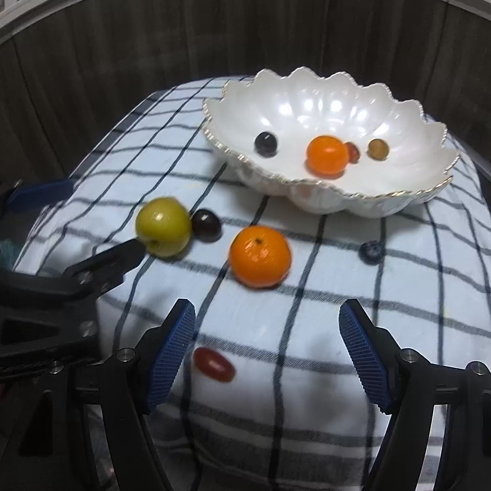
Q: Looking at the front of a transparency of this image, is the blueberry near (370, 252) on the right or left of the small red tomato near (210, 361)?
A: Right
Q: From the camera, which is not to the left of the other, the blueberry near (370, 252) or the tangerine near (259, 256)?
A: The blueberry
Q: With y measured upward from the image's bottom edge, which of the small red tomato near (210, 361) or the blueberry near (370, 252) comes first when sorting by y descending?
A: The blueberry
